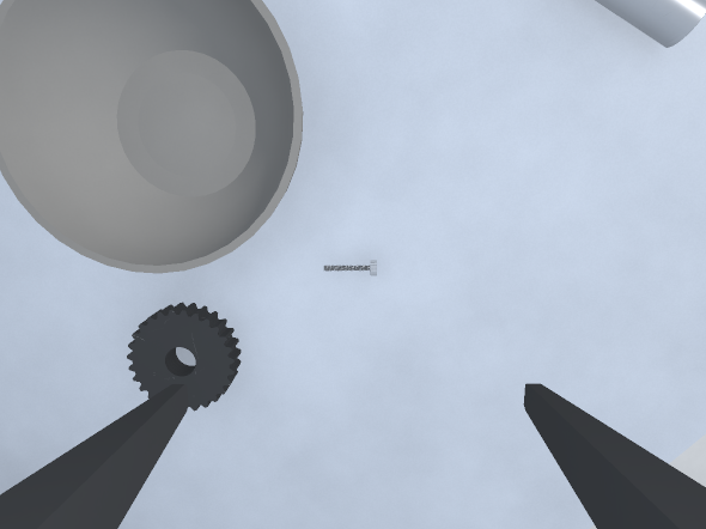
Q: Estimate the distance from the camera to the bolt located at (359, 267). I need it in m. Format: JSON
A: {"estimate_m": 0.207}
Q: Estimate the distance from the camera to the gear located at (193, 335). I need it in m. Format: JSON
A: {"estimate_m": 0.209}
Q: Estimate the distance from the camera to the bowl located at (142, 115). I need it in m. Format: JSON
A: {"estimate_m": 0.198}
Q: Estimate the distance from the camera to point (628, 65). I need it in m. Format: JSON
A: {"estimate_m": 0.191}
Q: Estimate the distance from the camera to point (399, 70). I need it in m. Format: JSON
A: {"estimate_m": 0.195}
